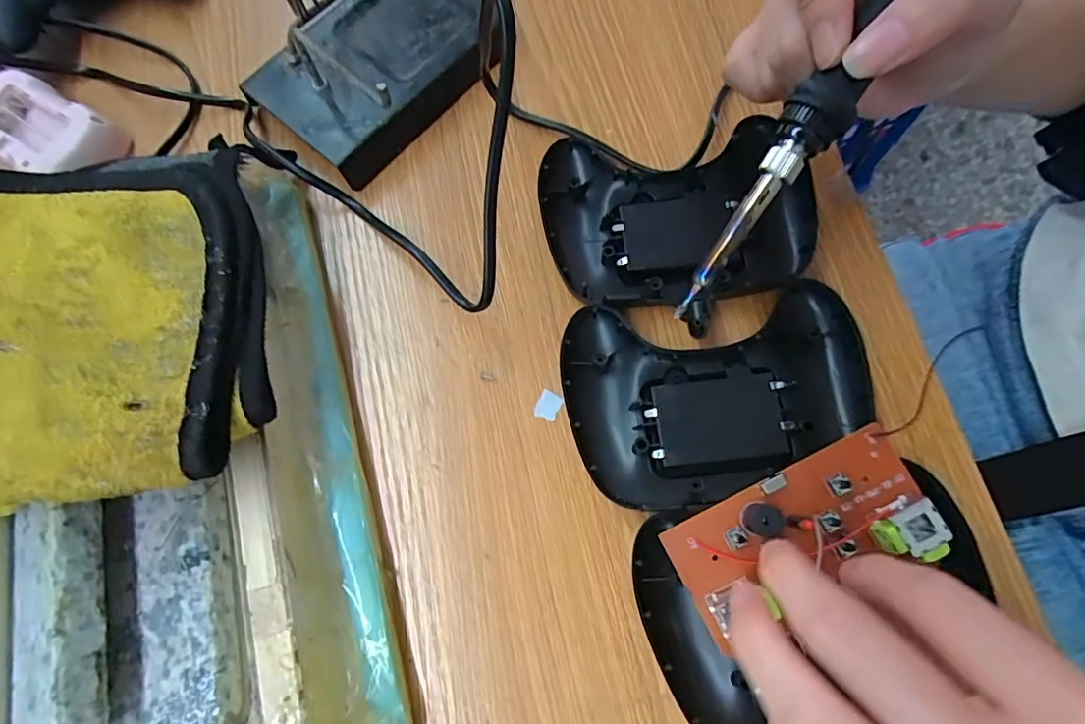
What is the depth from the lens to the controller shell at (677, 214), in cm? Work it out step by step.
Opposite edges: (545, 232), (816, 200)
Physical size across the view ≈ 12.9 cm
Apparent size = √((816 − 545)² + (232 − 200)²) = 273 px
Focal length ≈ 550 px
Depth = focal length × physical size ÷ apparent size = 550 × 12.9 ÷ 273 = 26.0 cm
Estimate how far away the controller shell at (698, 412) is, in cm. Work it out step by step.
Opposite edges: (567, 418), (871, 378)
Physical size across the view ≈ 13.3 cm
Apparent size = √((871 − 567)² + (418 − 378)²) = 307 px
Depth = focal length × physical size ÷ apparent size = 550 × 13.3 ÷ 307 = 23.8 cm
